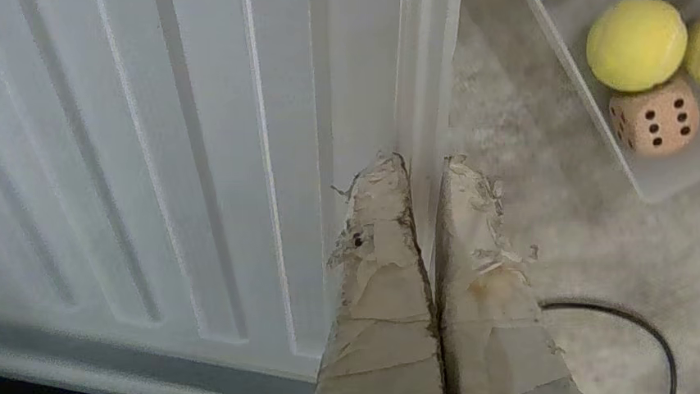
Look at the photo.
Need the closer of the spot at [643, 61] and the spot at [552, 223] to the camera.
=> The spot at [643, 61].
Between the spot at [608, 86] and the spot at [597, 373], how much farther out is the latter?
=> Approx. 11.1 centimetres.
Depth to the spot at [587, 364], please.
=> Approx. 51.6 centimetres.
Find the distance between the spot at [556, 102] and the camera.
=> Approx. 42.2 centimetres.
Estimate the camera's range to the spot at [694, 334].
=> Approx. 49.7 centimetres.
